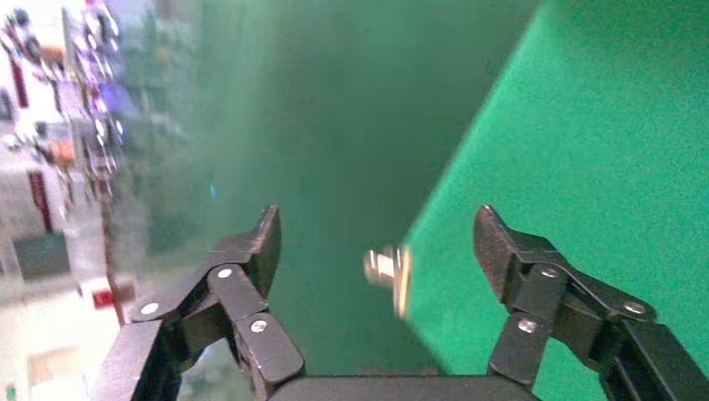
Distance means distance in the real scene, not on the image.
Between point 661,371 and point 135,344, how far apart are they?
0.119 metres

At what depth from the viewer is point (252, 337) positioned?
8.6cm

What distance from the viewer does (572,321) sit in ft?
0.346

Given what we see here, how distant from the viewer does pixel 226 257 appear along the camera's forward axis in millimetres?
121

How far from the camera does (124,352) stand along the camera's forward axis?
0.085 m

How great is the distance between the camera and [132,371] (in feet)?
0.261

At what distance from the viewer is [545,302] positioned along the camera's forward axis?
0.320 feet

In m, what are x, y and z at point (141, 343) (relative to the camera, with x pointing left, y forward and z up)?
(0.050, 0.087, -0.034)

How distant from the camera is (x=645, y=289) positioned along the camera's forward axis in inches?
8.95

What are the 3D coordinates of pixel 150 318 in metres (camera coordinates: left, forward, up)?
(0.052, 0.095, -0.031)

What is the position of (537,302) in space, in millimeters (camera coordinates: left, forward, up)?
(-51, 97, -28)

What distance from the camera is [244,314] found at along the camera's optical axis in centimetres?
9.4

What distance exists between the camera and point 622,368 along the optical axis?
9.3 cm
